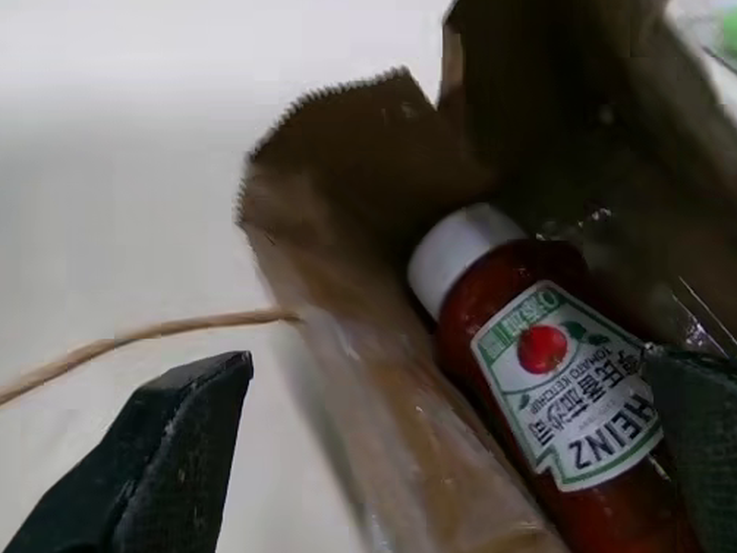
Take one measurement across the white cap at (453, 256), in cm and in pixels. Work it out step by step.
Real size ≈ 4.2 cm
Opposite edges: (415, 292), (501, 212)
Apparent size = √((501 − 415)² + (292 − 212)²) = 117 px
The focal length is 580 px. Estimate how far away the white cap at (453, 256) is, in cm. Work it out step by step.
Distance = focal length × real size / apparent size = 580 × 4.2 / 117 = 20.8 cm
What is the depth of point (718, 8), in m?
0.495
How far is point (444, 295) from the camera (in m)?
0.198
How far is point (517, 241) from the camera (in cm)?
19.6
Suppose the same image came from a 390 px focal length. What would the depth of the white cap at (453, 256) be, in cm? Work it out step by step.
Distance = focal length × real size / apparent size = 390 × 4.2 / 117 = 14.0 cm
